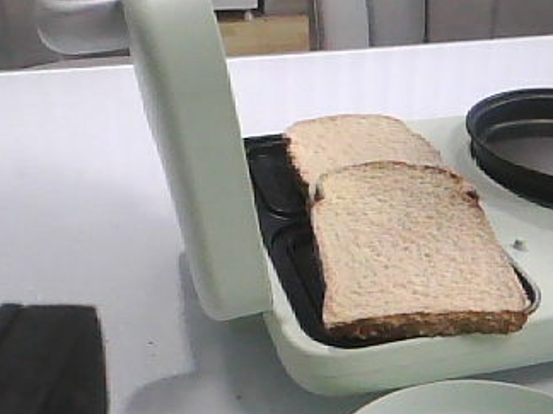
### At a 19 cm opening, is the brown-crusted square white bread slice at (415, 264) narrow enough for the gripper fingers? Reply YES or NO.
YES

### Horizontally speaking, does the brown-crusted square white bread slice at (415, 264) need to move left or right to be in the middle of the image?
left

